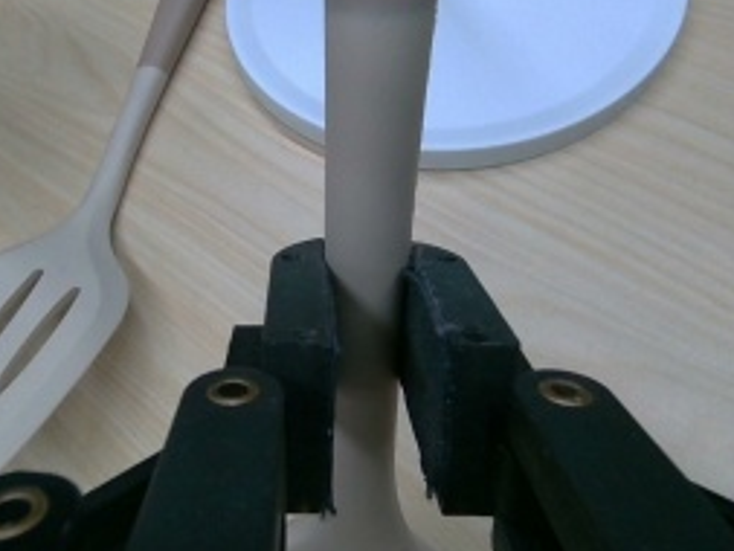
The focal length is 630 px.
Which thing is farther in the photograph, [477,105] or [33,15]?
[33,15]

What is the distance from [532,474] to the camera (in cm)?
6.9

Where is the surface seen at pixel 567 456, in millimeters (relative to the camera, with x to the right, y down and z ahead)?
(19, 18, 64)

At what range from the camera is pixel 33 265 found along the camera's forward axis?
0.748 feet

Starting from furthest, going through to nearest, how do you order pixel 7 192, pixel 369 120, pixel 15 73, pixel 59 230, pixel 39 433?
pixel 15 73 > pixel 7 192 > pixel 59 230 > pixel 39 433 > pixel 369 120

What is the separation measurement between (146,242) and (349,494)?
0.18 meters

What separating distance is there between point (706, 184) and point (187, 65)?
0.756 feet

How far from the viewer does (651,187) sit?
24.9 cm

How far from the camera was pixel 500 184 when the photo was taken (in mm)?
254

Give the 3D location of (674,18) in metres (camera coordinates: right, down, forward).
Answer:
(0.127, -0.107, 0.271)

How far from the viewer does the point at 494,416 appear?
0.257 feet

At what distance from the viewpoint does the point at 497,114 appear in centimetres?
25.6

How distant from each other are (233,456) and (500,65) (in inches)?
9.57

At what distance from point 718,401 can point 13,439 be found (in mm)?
219

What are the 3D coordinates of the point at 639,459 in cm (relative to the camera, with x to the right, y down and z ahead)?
(2.6, 1.8, 6.4)

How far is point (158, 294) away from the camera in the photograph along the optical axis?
242mm

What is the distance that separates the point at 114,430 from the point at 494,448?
17.8cm

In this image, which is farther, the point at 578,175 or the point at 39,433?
the point at 578,175

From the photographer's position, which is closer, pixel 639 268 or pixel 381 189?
pixel 381 189

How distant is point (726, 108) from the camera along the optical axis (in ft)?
0.86

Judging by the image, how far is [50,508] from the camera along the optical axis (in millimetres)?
55

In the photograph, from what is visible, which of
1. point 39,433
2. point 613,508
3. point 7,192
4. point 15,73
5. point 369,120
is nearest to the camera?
point 613,508

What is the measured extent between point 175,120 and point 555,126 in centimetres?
16.5
